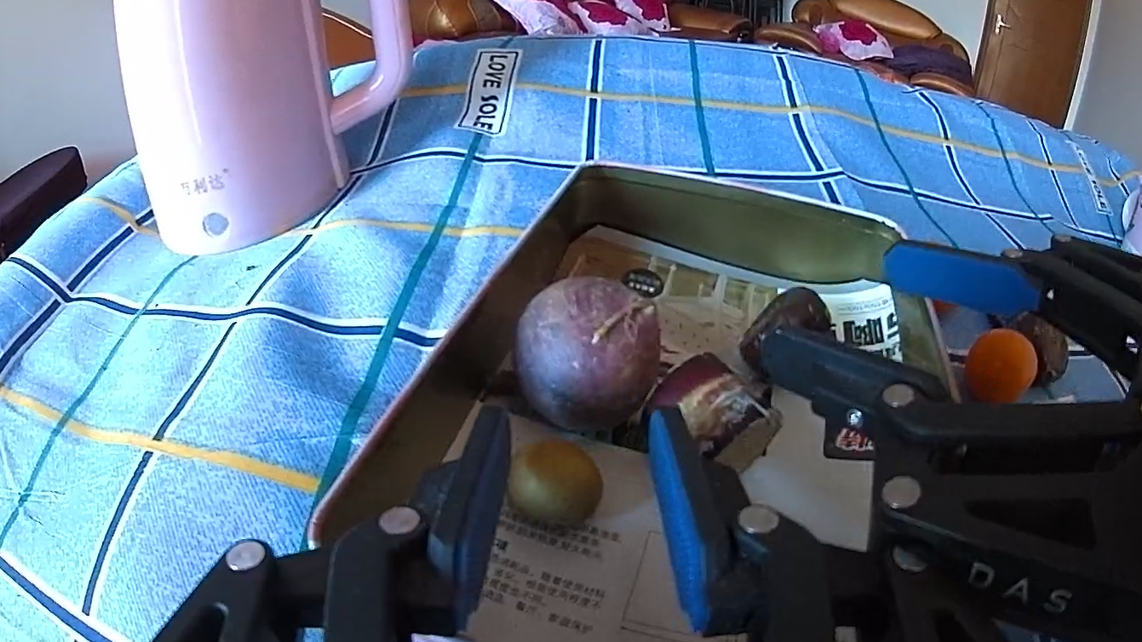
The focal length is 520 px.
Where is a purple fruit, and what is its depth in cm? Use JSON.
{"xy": [586, 347], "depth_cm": 14.1}
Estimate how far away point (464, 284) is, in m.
0.23
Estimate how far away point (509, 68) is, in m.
0.38
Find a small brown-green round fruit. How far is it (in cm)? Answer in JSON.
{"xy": [553, 478], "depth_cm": 13.1}
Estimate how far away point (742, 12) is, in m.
3.31
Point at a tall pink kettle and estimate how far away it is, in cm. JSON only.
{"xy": [236, 117], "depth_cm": 22.7}
